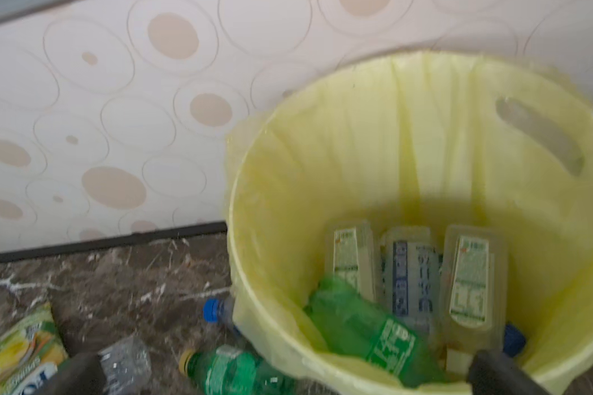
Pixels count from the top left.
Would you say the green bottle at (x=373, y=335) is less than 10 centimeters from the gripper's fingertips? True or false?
False

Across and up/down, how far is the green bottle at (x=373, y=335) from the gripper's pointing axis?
7.9 centimeters right, 19.8 centimeters down

